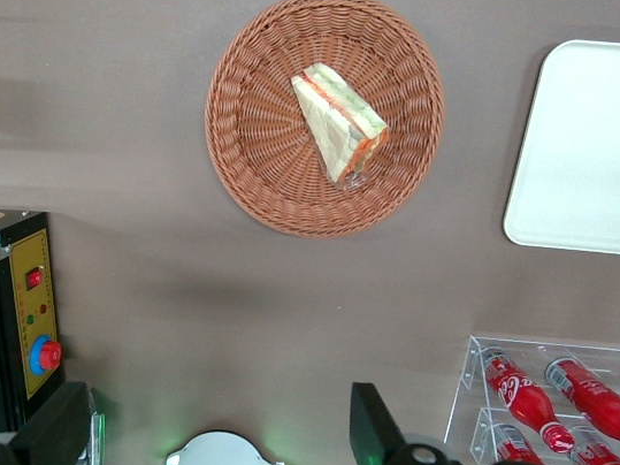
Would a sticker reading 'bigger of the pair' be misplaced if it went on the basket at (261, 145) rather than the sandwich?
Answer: no
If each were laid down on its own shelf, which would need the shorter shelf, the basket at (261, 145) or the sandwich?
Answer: the sandwich
